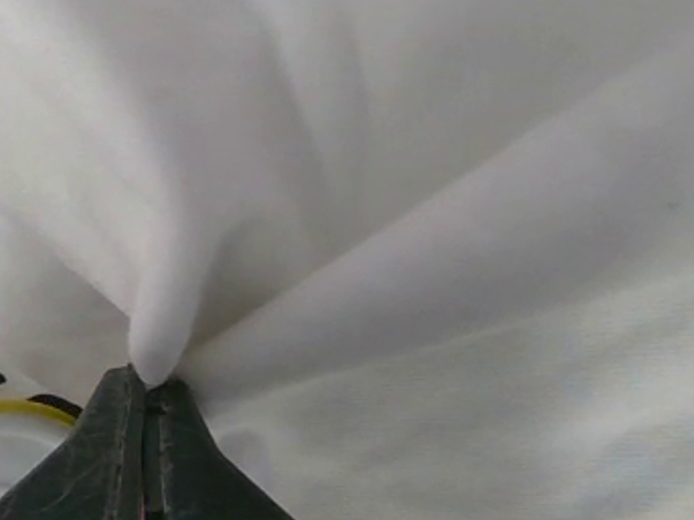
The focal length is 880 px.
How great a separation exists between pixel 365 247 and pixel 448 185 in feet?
0.051

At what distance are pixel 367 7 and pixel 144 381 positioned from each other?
0.222 feet

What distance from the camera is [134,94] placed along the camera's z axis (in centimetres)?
13.1

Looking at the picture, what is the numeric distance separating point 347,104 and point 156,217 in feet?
0.111

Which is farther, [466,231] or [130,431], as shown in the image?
[466,231]

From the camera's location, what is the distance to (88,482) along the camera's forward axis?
91 mm

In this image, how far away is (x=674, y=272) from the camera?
0.418 feet

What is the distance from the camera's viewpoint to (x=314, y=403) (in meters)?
0.150

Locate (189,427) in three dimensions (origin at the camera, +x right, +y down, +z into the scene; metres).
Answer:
(-0.021, 0.022, 0.113)

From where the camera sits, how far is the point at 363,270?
0.448ft

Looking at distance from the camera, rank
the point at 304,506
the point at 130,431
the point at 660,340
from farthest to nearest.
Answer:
1. the point at 304,506
2. the point at 660,340
3. the point at 130,431

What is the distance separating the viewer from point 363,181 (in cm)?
13.6

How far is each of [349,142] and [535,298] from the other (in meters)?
0.035

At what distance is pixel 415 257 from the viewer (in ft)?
0.439

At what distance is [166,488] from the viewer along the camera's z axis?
9.1 centimetres

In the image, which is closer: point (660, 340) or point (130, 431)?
point (130, 431)

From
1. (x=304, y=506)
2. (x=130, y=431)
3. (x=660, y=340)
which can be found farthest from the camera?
(x=304, y=506)

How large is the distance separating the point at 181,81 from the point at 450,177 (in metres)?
0.042

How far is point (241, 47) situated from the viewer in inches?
5.22

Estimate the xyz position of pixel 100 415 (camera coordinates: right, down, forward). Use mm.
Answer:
(-34, 22, 116)

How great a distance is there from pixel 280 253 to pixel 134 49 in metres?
0.039

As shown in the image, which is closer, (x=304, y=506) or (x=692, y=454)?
(x=692, y=454)

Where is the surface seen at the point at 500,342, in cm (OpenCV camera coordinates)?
(2.2, 1.3, 13.7)
